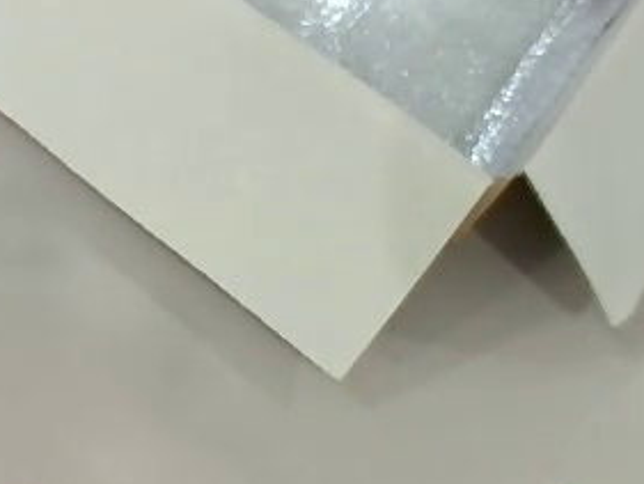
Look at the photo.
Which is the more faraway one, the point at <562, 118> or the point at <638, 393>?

The point at <638, 393>.

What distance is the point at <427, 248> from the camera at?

15.5 inches.

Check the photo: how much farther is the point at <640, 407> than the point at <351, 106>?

2.8 inches.

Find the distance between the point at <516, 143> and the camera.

18.6 inches.

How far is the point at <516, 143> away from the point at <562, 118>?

3.7 inches.

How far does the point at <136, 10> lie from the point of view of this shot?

16.2 inches.

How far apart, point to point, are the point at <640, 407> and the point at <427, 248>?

7.1 inches.

